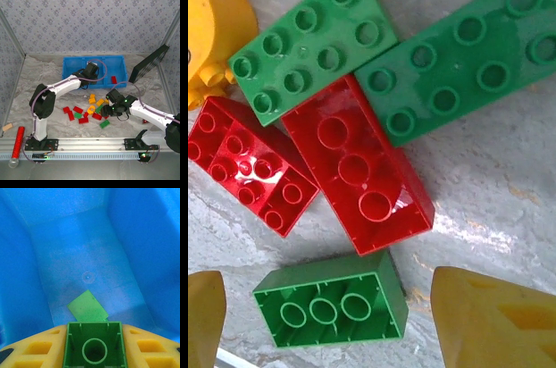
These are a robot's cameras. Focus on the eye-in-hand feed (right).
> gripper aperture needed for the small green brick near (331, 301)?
0.037 m
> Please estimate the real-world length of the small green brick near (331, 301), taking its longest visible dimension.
0.067 m
